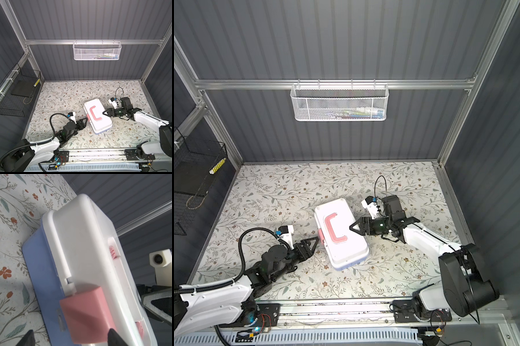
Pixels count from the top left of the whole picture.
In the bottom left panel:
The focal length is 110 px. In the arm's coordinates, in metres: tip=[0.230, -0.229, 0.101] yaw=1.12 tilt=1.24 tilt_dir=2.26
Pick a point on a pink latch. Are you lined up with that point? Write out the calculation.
Pink latch: pixel (83, 315)
Going straight down, the gripper lands at: (16, 341)
Error right in the image: about 0.018 m
Error up in the image: about 0.019 m
Image right, in the arm's axes = (cos(yaw), sin(yaw)) = (cos(1.12), sin(1.12)) = (0.436, 0.900)
Image up, in the arm's axes = (-sin(yaw), cos(yaw)) = (-0.900, 0.436)
Move = error right * image right + error up * image up = 0.018 * (0.436, 0.900) + 0.019 * (-0.900, 0.436) = (-0.009, 0.024) m
New position = tip + move = (0.230, -0.229) + (-0.009, 0.024) = (0.221, -0.205) m
Length of the move = sqrt((-0.009)^2 + 0.024^2) = 0.026 m
Lined up (within 0.02 m)? 0.026 >= 0.02, so no
